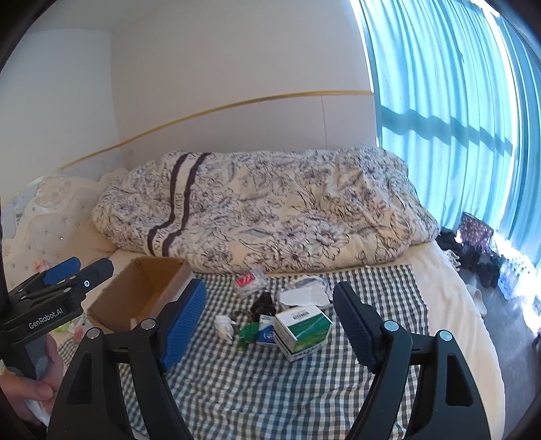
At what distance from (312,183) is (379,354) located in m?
0.74

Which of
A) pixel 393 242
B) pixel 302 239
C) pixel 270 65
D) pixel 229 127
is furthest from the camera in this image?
pixel 229 127

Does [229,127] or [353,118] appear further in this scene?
[229,127]

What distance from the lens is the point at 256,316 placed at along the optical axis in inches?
18.82

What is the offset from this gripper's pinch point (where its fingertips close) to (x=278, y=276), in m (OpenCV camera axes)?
(0.023, 0.112, 0.487)

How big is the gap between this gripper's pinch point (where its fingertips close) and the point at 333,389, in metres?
0.33

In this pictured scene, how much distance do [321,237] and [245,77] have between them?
1.13m

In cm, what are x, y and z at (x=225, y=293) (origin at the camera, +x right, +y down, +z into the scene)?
(-13.5, 19.8, 58.9)

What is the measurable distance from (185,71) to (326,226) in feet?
4.70

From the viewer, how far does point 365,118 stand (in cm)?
106.0

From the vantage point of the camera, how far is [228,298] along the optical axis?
574 mm

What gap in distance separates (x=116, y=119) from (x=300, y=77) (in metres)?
1.64

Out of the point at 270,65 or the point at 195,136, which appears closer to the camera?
the point at 270,65

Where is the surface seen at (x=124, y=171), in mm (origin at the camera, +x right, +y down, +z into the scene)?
(-1306, -496, 1487)

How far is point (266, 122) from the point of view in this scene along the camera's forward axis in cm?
119.5

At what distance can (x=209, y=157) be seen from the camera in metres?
1.02

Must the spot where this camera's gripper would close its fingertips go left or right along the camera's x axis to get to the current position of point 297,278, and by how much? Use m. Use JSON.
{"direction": "right", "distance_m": 0.077}

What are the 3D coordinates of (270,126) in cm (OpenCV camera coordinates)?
(0.0, -62.9, 120.4)

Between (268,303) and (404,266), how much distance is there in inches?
15.68

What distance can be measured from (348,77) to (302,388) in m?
1.43

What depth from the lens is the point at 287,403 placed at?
0.28 metres

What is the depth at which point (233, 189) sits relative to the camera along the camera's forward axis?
900 mm

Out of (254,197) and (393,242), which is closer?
(393,242)

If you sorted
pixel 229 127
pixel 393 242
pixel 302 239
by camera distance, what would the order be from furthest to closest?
pixel 229 127, pixel 302 239, pixel 393 242

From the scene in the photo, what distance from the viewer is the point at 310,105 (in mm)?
1093

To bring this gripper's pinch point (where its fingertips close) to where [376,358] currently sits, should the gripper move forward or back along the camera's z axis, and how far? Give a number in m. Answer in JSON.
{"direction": "back", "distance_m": 0.064}

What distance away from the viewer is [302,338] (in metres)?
0.34
